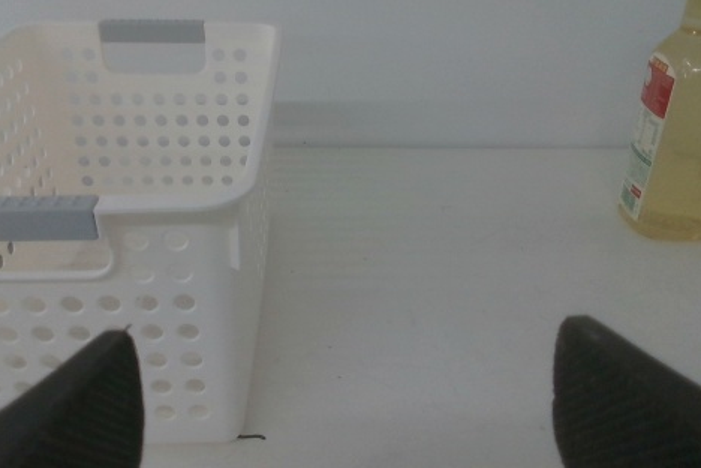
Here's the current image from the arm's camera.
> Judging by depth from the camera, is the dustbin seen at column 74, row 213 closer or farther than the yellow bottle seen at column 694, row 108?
closer
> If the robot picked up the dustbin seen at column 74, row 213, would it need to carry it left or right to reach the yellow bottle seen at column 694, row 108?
right
